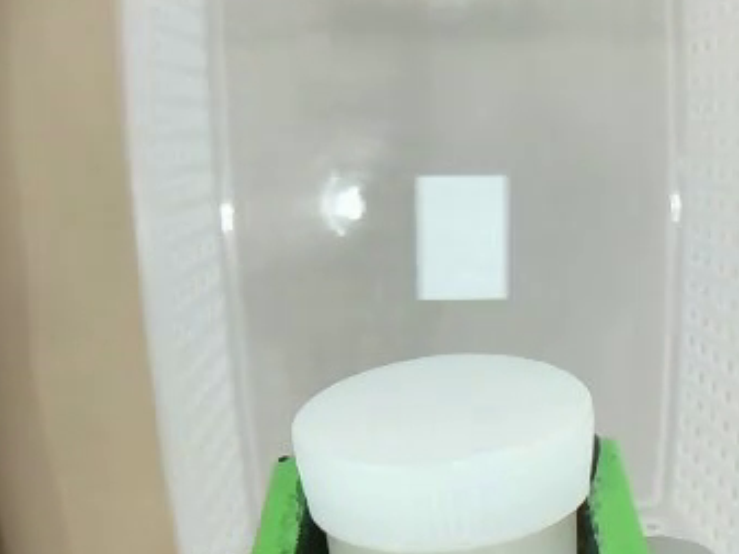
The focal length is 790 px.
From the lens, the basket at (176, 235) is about 10.8 inches away.
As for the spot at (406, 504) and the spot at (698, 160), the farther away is the spot at (698, 160).
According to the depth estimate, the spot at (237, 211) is 12.6 inches from the camera.
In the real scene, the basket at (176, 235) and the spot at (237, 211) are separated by 1.9 inches, point to point.
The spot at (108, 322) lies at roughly 13.0 inches from the camera.
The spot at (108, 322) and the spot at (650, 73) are 9.8 inches apart.
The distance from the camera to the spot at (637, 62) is 12.1 inches.
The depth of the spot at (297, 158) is 12.4 inches.
